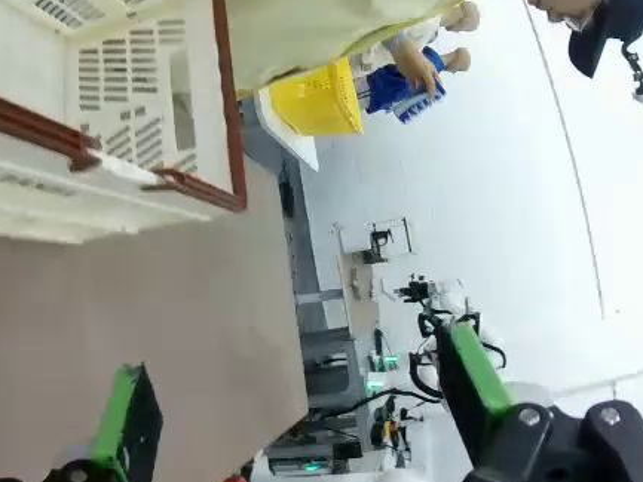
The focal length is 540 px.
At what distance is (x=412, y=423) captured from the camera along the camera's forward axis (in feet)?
10.212

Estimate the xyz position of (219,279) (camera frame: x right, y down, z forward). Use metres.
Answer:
(-0.171, 0.066, 0.890)

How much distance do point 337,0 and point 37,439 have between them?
72.8 centimetres

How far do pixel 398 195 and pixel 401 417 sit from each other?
6.680 ft

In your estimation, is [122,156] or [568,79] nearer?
[122,156]

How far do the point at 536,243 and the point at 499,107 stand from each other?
3.900 feet

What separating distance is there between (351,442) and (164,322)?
7.793 feet

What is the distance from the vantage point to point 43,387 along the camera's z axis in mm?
448

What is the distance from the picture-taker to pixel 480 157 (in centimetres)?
434.7

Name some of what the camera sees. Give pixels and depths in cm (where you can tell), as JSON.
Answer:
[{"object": "blue can", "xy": [413, 97]}, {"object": "Shopping basket", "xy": [27, 43], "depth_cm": 48.9}]

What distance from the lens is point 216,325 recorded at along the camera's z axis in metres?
0.851

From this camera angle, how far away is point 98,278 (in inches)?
22.33

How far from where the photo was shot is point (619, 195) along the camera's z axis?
156.42 inches

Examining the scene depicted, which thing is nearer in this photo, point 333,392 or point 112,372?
point 112,372

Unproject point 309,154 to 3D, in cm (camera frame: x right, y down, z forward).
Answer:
(-3.6, -27.4, 169.6)

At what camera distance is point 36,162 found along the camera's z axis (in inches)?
10.43

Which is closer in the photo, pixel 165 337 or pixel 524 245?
pixel 165 337

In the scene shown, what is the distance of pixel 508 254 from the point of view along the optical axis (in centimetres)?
422.8
